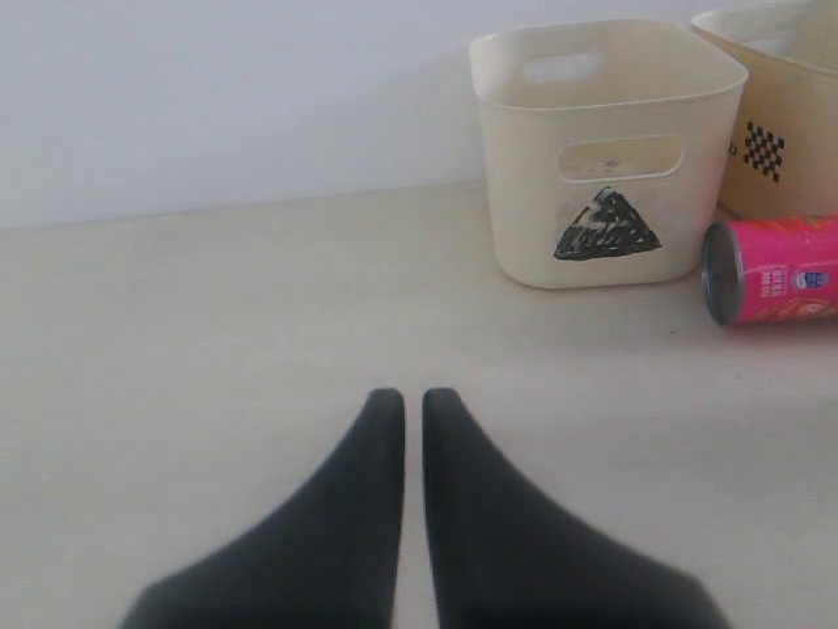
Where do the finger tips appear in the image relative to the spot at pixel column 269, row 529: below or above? above
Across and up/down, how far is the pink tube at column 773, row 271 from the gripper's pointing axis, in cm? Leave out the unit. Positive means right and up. [19.8, -4.9]
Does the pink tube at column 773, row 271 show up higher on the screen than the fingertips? yes
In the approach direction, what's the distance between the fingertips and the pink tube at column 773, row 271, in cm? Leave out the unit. 24.2
